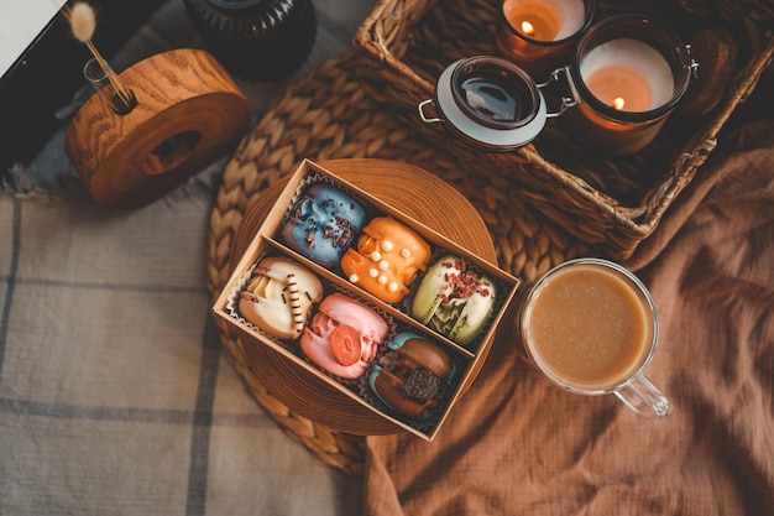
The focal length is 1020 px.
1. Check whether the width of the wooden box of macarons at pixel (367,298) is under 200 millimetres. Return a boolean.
true
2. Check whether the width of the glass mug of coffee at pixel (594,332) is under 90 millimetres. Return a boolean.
false
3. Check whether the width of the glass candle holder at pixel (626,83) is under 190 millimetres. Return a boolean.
true
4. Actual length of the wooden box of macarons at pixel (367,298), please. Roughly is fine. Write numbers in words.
one hundred eighty-five millimetres
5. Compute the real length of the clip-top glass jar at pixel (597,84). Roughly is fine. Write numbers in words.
two hundred five millimetres
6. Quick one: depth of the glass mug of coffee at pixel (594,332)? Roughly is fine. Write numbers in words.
seven hundred fifty-four millimetres
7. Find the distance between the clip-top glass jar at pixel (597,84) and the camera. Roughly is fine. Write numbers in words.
seven hundred eighty-five millimetres
